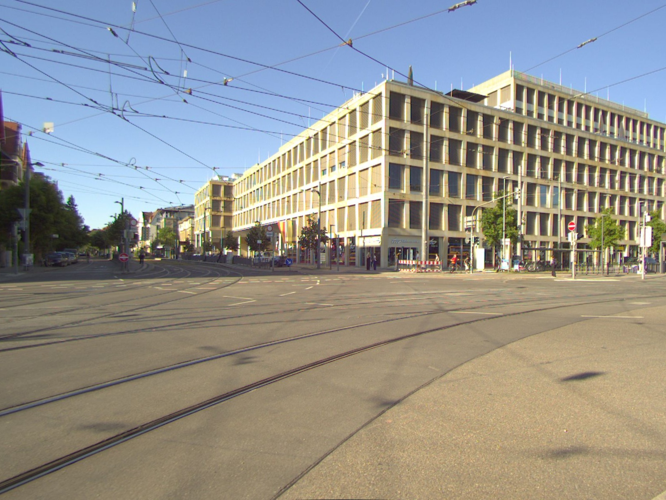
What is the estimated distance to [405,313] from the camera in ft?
31.8

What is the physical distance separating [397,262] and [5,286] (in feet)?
92.1

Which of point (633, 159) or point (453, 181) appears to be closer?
point (453, 181)

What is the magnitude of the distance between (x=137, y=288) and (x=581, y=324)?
13.8 meters

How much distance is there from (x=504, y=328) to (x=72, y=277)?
19.7 meters

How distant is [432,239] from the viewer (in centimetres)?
4707

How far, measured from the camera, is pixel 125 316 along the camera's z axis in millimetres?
8784

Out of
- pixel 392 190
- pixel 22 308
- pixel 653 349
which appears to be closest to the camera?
pixel 653 349

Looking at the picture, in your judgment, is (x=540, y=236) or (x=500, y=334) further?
(x=540, y=236)

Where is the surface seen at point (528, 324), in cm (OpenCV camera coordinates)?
(405, 148, 832)

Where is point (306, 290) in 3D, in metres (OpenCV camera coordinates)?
(-0.93, 1.40, 14.83)

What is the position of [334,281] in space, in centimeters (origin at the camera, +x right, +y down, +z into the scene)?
(7, 142, 1952)

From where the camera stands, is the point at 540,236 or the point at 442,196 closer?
the point at 442,196

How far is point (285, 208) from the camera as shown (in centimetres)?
7054

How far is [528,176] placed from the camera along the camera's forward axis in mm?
53765

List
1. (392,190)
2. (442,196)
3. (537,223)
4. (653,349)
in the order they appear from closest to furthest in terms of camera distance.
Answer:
(653,349) → (392,190) → (442,196) → (537,223)

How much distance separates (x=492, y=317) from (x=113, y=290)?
12188 millimetres

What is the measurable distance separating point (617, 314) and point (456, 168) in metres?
40.8

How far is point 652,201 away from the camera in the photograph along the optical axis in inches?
2673

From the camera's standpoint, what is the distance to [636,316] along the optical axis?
970 cm

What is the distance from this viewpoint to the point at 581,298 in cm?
1367

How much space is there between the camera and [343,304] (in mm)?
11313

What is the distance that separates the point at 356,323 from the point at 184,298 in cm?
625
